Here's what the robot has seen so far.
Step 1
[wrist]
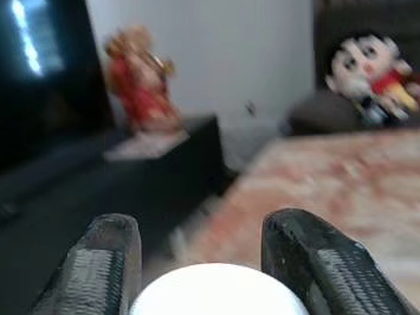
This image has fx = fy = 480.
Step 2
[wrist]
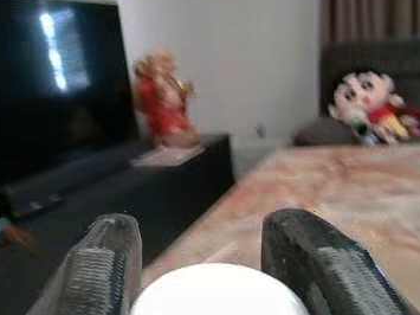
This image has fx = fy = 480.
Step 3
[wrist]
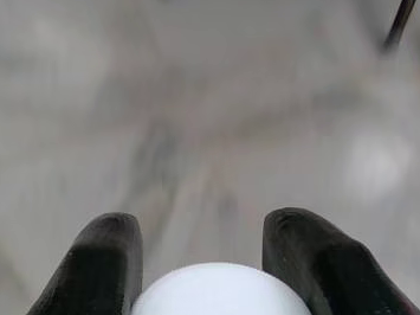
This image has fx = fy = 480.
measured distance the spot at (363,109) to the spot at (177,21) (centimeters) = 36.4
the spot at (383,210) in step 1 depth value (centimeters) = 52.3
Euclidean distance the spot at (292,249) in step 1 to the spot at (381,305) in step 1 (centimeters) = 2.1
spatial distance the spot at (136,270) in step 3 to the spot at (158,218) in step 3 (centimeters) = 65.8
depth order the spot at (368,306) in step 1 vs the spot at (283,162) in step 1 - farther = spot at (283,162) in step 1
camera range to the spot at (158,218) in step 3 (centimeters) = 72.6
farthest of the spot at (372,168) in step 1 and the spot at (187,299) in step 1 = spot at (372,168) in step 1
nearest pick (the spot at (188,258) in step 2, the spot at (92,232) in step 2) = spot at (92,232) in step 2
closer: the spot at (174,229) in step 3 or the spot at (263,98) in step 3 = spot at (174,229) in step 3
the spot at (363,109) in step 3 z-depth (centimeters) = 87.4
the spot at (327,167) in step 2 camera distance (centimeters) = 93.4
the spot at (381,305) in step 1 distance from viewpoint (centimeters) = 6.3
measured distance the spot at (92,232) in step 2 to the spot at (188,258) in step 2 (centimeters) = 50.0
